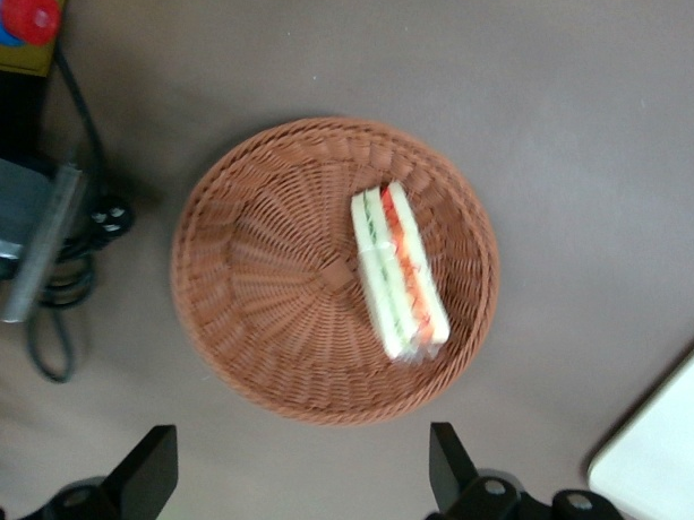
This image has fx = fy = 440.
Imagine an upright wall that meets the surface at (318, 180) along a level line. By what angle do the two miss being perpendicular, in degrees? 10
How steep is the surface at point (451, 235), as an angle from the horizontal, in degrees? 57
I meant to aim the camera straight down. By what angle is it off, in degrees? 18
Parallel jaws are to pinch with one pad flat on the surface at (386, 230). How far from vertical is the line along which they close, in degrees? 50
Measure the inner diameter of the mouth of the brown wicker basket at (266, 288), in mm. 273
